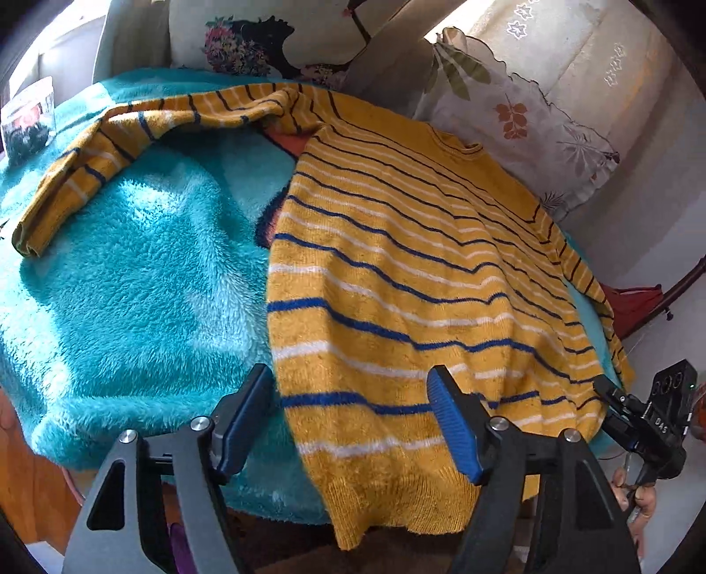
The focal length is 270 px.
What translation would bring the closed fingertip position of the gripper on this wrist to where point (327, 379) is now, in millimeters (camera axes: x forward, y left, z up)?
(-26, 9, 2)

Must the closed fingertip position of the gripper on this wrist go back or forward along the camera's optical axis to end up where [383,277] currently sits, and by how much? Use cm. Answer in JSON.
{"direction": "forward", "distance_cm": 3.3}

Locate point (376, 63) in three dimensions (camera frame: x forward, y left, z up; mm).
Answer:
(348, -45, 414)

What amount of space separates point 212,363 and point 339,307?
6.6cm

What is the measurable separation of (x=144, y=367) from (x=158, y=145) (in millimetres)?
185

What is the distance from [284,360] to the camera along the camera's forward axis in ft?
0.349

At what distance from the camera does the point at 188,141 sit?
0.175 meters

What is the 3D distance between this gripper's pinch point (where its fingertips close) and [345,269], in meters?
0.052

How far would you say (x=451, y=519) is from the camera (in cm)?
8.9

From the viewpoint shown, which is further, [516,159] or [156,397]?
[516,159]

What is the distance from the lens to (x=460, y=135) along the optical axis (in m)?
0.404

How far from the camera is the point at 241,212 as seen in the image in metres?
0.166

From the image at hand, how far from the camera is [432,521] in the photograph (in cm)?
8.9

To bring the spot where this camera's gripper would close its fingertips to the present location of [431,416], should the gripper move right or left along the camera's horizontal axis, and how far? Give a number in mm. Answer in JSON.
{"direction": "right", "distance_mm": 40}

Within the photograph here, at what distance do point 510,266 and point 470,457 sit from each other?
0.252m

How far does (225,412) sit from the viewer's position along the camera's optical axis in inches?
2.97

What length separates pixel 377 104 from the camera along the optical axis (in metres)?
0.427

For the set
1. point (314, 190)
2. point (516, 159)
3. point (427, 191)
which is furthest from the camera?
point (516, 159)

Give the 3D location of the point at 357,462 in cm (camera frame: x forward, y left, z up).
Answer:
(9.3, -0.2, -6.6)

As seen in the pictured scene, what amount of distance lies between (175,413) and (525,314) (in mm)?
242

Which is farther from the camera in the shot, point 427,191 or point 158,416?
point 427,191

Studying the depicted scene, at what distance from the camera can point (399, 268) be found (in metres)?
0.181

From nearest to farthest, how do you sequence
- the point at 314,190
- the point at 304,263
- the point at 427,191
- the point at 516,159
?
the point at 304,263 → the point at 314,190 → the point at 427,191 → the point at 516,159

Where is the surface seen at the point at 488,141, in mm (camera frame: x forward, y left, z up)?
(396, -254, 286)

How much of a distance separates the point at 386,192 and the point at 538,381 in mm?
205

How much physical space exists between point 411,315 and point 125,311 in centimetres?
16.3

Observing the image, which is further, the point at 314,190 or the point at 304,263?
the point at 314,190
